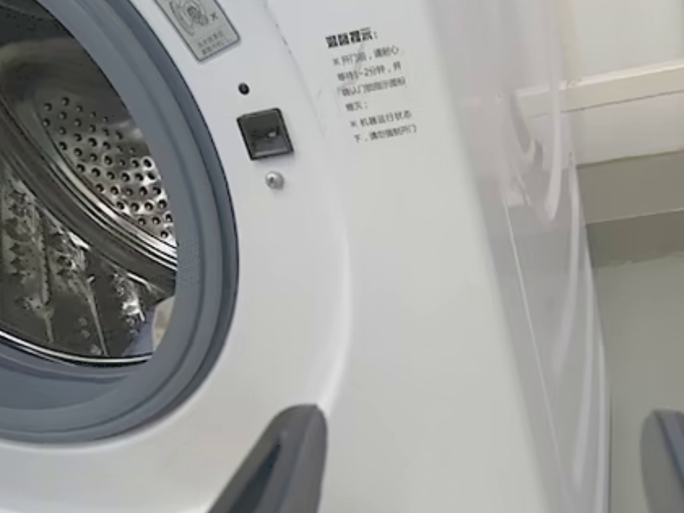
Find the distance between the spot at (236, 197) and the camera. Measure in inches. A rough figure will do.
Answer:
Close to 16 in.
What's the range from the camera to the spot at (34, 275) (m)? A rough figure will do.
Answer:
About 0.69 m.
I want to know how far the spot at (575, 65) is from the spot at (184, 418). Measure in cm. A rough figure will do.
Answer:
Straight line: 77 cm.
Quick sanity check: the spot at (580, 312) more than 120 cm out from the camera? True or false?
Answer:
false
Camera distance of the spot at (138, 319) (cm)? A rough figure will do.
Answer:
The camera is 69 cm from the spot at (138, 319).
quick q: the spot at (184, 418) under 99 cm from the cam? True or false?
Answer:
true
